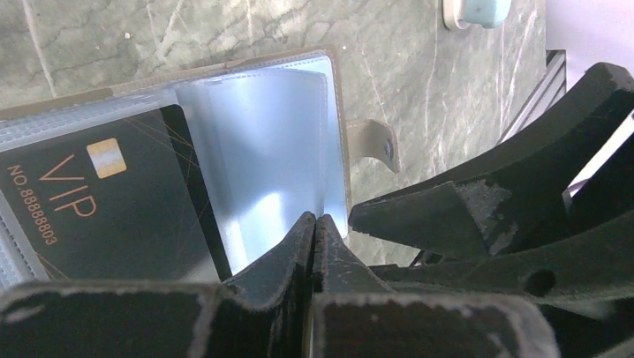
Between the spot at 555,51 and the spot at 412,47, the object deeper in the scene is the spot at 555,51.
Between the spot at 518,190 and the spot at 546,289, the object deeper in the scene is the spot at 518,190.
The distance separating the spot at 510,278 and the spot at 518,190 is roughly 5 cm.
A string stretched from the spot at 555,51 to the spot at 546,289 would measure 50 cm.
Out of the spot at 510,278 and the spot at 562,160, closest to the camera is the spot at 510,278.
As the crow flies, the spot at 562,160 to the spot at 148,139 is 15 cm.
